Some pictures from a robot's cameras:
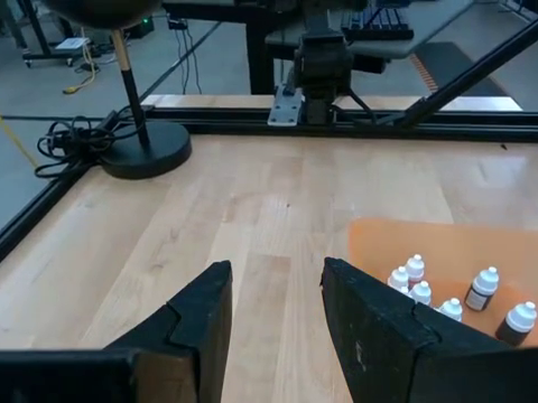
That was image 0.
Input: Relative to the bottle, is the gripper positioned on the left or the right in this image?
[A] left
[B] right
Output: [A] left
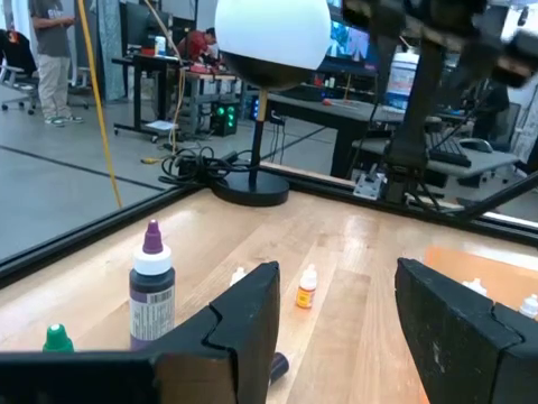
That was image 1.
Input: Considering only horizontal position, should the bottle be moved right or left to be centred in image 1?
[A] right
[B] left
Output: [A] right
